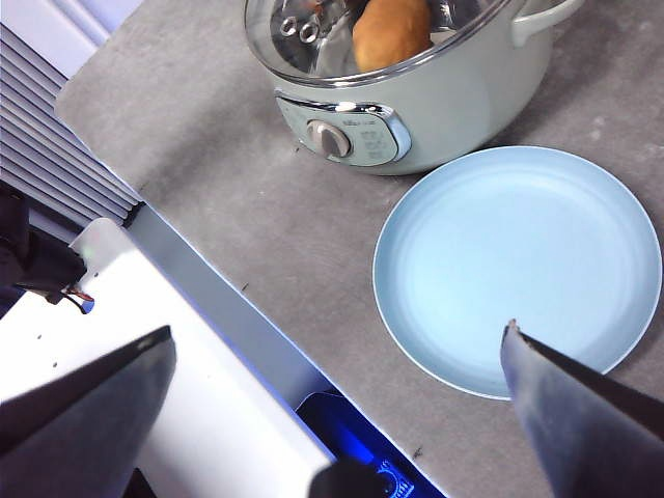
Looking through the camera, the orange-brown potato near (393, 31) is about 38.2 centimeters away.
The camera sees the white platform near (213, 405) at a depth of 41.9 centimeters.
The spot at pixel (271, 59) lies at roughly 38.0 centimeters from the camera.
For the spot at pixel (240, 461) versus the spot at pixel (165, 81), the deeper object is the spot at pixel (165, 81).
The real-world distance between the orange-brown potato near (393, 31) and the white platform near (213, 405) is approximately 35.5 centimeters.
